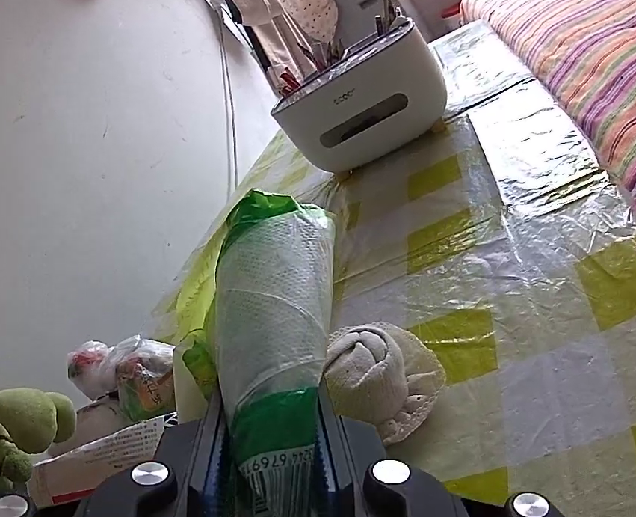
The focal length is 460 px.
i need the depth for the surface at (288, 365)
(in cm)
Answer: It's 9.9 cm away.
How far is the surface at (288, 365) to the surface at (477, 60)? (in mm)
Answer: I get 690 mm.
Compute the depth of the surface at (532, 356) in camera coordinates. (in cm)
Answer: Somewhere near 21.1 cm.
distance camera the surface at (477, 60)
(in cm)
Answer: Depth: 64.4 cm.
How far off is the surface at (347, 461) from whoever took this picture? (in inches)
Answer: The camera is 3.3 in from the surface at (347, 461).
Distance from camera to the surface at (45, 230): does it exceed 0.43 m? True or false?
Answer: true
